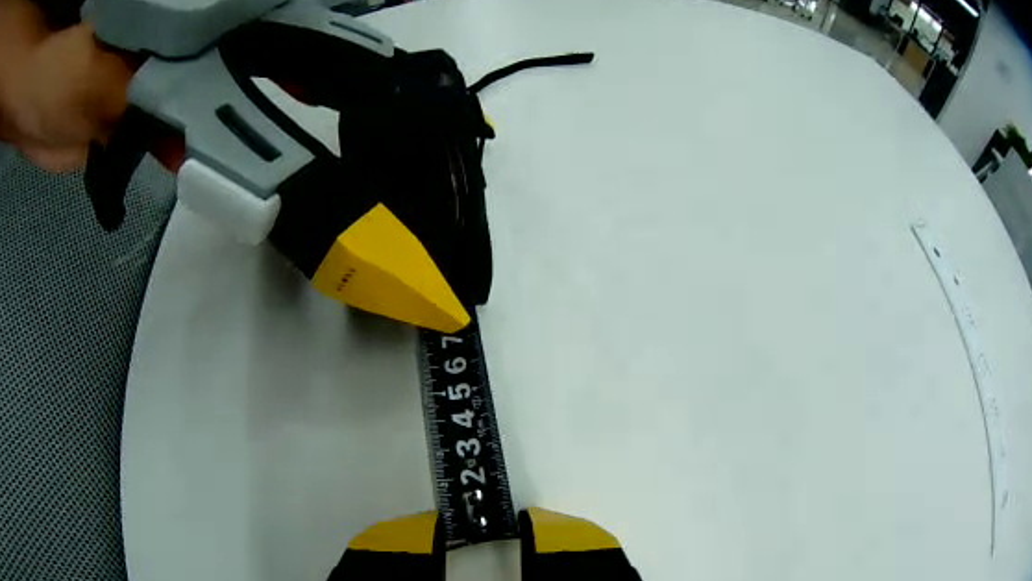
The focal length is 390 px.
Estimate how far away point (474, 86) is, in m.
0.222
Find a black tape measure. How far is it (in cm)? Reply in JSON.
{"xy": [474, 500], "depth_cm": 11.1}
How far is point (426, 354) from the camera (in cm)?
14.0
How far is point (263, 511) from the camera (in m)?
0.127
